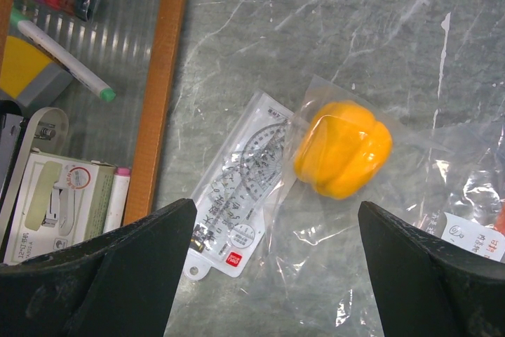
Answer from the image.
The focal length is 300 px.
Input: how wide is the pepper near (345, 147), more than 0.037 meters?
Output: yes
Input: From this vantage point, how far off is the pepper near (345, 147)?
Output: around 255 millimeters
